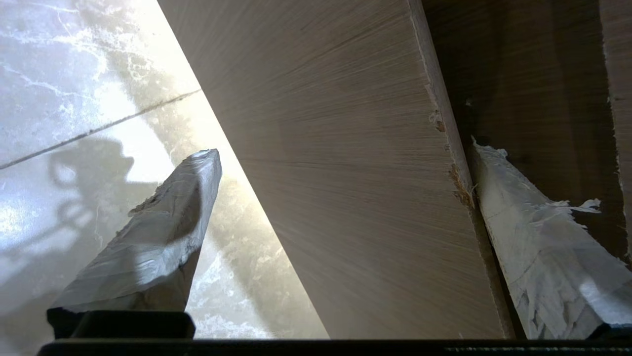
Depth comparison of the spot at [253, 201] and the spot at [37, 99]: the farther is the spot at [253, 201].
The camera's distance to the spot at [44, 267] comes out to 0.401 meters.
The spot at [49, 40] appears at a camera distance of 0.372 meters.
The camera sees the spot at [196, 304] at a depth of 0.496 meters.
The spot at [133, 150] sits 0.431 meters from the camera.
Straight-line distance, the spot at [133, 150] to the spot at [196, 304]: 0.252 meters.
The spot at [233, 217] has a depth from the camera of 0.499 meters.
